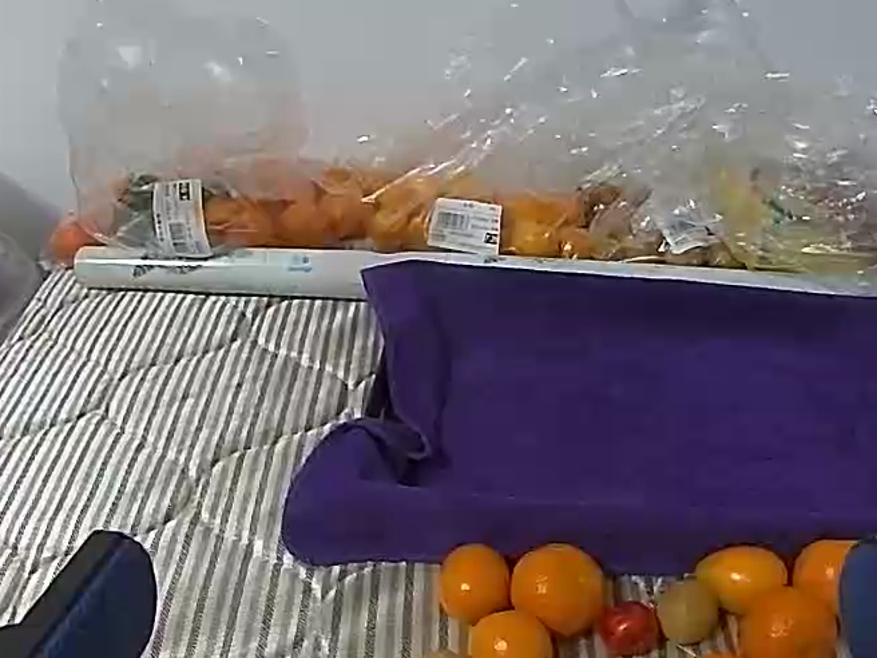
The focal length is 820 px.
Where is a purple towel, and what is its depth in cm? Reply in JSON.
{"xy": [643, 423], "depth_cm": 45.7}
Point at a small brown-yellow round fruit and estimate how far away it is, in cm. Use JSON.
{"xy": [687, 610], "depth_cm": 33.0}
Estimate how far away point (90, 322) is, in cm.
51.7
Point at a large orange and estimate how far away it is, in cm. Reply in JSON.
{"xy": [554, 579], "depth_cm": 32.9}
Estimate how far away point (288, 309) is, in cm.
54.5
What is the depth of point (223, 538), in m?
0.375
